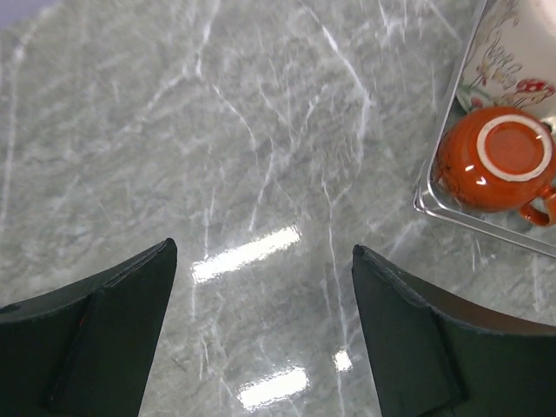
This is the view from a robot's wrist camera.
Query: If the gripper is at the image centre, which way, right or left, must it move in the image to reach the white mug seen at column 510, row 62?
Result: right
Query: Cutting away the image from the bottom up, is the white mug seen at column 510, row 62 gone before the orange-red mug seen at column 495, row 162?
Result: no
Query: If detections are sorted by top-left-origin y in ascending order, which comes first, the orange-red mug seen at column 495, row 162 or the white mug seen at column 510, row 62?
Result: the white mug
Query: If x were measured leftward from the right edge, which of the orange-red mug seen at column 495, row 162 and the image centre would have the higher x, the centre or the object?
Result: the centre
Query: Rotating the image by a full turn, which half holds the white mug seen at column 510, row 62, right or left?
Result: right
